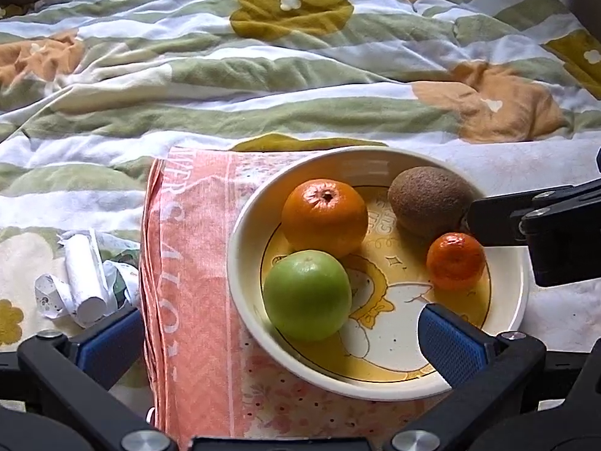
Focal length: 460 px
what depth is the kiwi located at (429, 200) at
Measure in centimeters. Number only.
29.9

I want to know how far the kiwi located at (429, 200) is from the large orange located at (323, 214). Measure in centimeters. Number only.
7.5

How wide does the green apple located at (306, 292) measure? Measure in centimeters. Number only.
4.9

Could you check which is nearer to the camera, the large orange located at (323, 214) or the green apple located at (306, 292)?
green apple

